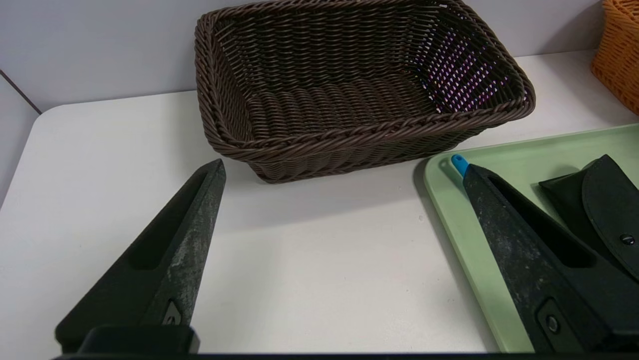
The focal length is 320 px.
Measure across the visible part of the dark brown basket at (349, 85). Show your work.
Physical span ≈ 29.8 cm
Edges: (199, 103), (511, 56)
Span in the image = √((511 - 199)² + (103 - 56)²) = 316 px
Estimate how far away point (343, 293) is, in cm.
28.4
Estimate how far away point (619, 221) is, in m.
0.29
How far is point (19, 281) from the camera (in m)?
0.28
